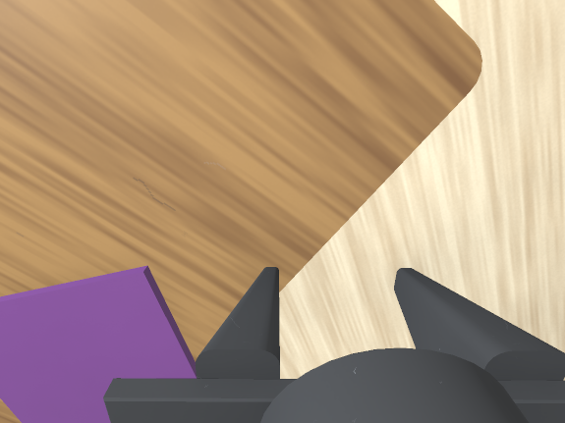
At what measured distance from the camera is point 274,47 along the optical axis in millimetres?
103

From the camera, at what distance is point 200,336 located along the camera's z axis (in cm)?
15.2

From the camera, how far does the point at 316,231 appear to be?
0.422 feet

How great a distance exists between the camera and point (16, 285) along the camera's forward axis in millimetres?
143

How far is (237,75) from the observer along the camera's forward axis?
0.350ft

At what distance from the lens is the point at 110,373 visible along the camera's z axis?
15.7 cm

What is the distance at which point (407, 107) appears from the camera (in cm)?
11.0

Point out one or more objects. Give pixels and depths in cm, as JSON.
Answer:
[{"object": "tile", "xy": [70, 351], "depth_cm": 15.2}]

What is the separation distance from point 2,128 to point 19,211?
0.03 meters

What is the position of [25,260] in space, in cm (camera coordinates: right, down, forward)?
(-10.9, 2.1, 13.7)

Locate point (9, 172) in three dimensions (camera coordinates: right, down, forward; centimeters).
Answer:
(-10.2, -1.5, 12.2)

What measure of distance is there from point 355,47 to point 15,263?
159mm

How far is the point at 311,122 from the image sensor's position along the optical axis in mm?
112
